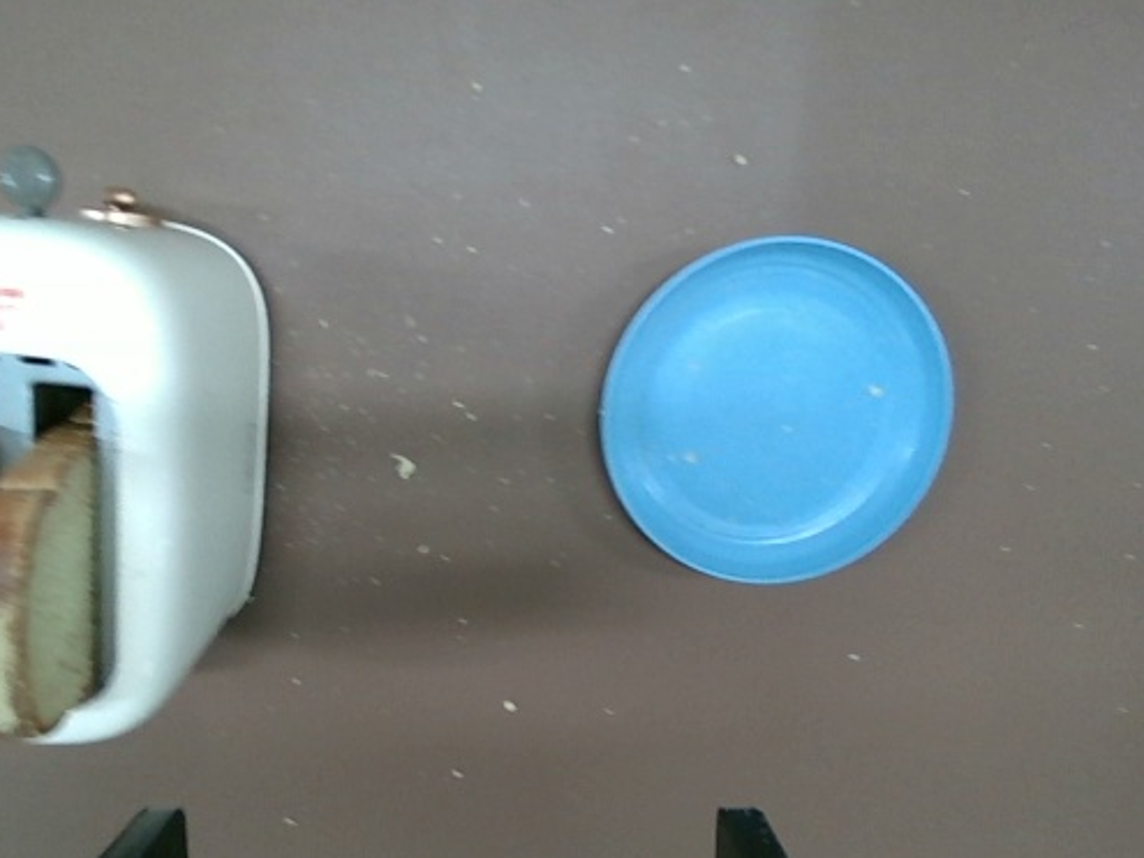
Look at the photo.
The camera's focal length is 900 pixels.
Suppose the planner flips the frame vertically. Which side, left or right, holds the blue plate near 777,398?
right

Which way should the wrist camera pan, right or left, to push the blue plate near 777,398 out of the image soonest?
left

